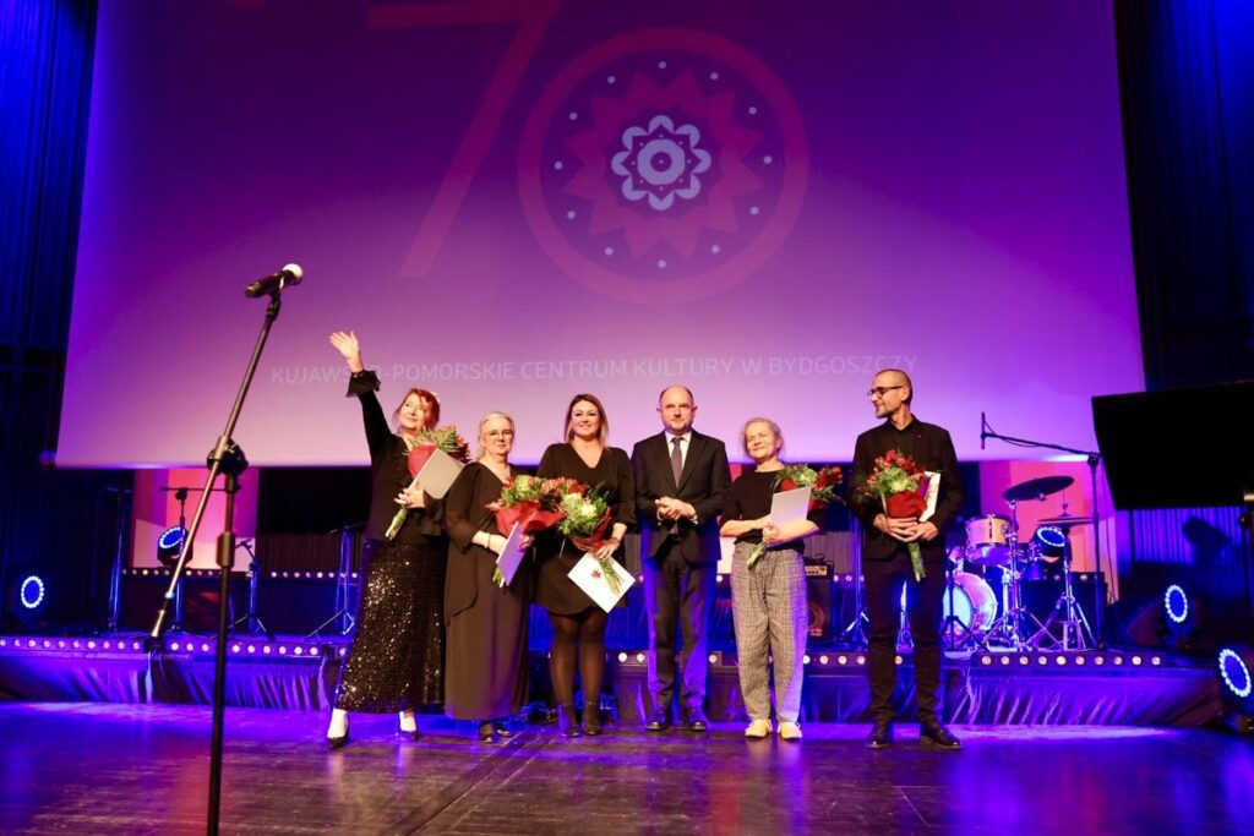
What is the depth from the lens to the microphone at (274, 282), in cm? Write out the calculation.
Edge pixels: (245, 296), (302, 268)
Real size across the line of sight ≈ 20.4 cm
Size in pixels = √((302 − 245)² + (296 − 268)²) = 64 px
Focal length ≈ 920 px
Depth = focal length × real size ÷ size in pixels = 920 × 20.4 ÷ 64 = 293.2 cm
